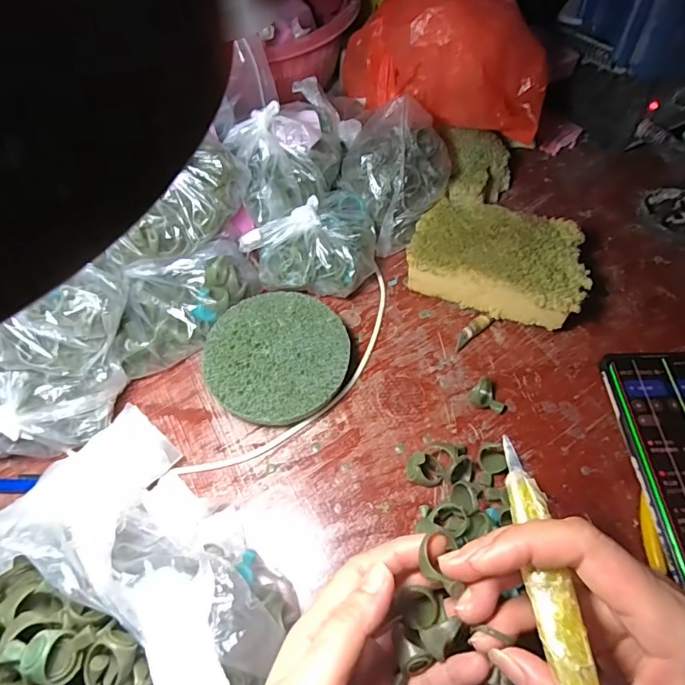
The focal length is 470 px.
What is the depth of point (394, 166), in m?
0.381
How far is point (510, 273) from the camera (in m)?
0.378
